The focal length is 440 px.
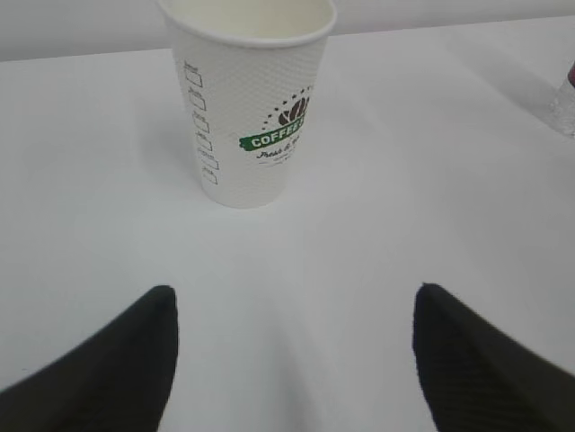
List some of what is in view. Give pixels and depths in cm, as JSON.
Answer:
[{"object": "paper cup", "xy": [251, 94], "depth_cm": 20.8}]

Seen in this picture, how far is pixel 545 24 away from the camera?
1.777 ft

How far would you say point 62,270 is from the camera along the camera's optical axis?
232mm

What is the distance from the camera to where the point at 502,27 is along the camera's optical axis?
52.2 cm

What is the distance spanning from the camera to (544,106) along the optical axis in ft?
1.30

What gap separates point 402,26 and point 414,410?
444mm

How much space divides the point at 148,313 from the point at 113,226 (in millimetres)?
175

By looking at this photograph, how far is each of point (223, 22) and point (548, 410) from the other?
0.801ft

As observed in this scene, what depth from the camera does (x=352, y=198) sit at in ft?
0.96

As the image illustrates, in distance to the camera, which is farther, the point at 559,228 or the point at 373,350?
the point at 559,228

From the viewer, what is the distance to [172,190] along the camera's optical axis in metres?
0.28

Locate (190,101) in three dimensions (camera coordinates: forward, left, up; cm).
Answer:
(22.8, 5.0, 5.2)

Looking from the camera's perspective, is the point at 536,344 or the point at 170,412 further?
the point at 536,344

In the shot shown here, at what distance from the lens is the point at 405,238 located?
27.0cm

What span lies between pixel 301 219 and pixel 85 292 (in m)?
0.13

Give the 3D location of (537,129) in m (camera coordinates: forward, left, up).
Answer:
(0.370, -0.207, 0.060)

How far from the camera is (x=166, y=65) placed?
396 mm

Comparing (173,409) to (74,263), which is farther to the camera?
(74,263)
